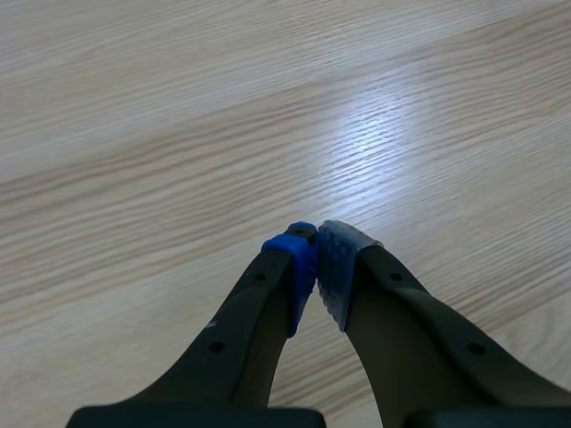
What depth does the camera see point [232, 184] at? (Unit: centimetres) Digits only. Answer: 18.6
What depth would a depth sensor at the camera report for point [279, 291]? (Unit: centimetres) Digits only. Answer: 8.9
Please tell me the depth of point [245, 57] as seen from the camera. (Unit: centimetres) Digits only. Answer: 22.5
How far is point [382, 33] from where the picture was taken? (Unit: centimetres) Digits only. Answer: 23.7
Tell me how far into the scene point [551, 80] sits, measured from the camera. (Unit: centimetres) Digits only. Answer: 22.1
distance camera point [370, 90]
(Unit: centimetres) Digits only. Answer: 21.5
